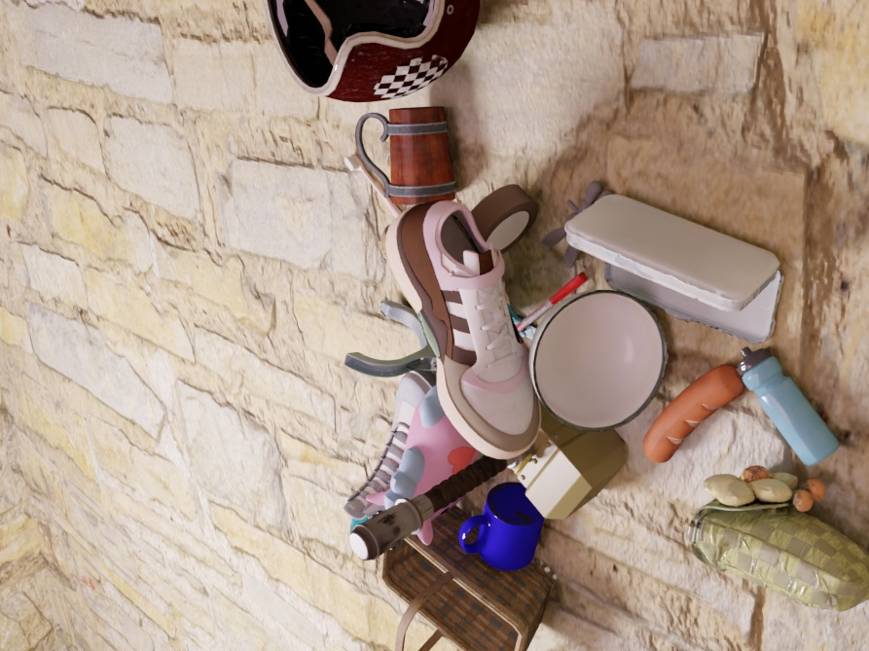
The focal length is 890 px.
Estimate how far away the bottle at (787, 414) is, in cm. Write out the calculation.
Endpoints: (743, 348), (826, 458)
Real span ≈ 13.6 cm
Apparent span = sqrt((826 - 743)^2 + (458 - 348)^2) = 138 px
Depth = focal length * real span / apparent span = 890 * 13.6 / 138 = 87.7 cm
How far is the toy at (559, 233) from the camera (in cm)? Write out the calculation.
Endpoints: (610, 190), (566, 266)
Real span ≈ 9.8 cm
Apparent span = sqrt((610 - 566)^2 + (266 - 190)^2) = 88 px
Depth = focal length * real span / apparent span = 890 * 9.8 / 88 = 99.1 cm
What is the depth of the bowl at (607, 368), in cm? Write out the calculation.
Endpoints: (529, 358), (668, 358)
Real span ≈ 15.1 cm
Apparent span = 668 - 529 = 139 px
Depth = focal length * real span / apparent span = 890 * 15.1 / 139 = 96.7 cm
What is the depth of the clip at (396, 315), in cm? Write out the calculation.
Endpoints: (345, 356), (436, 356)
Real span ≈ 12.3 cm
Apparent span = 436 - 345 = 91 px
Depth = focal length * real span / apparent span = 890 * 12.3 / 91 = 120.3 cm
